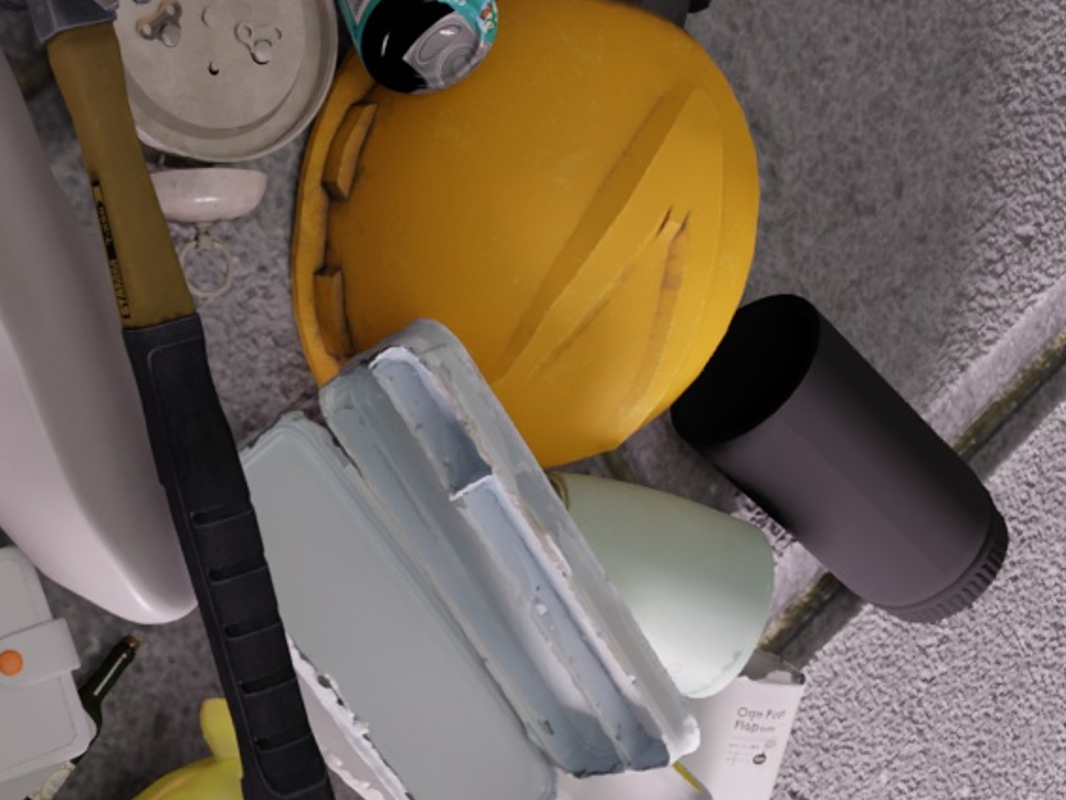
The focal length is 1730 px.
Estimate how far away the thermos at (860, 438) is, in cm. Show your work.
Edges: (722, 338), (979, 597)
Real span across the line of sight ≈ 18.3 cm
Apparent span = √((979 − 722)² + (597 − 338)²) = 365 px
Depth = focal length × real span / apparent span = 1730 × 18.3 / 365 = 86.7 cm
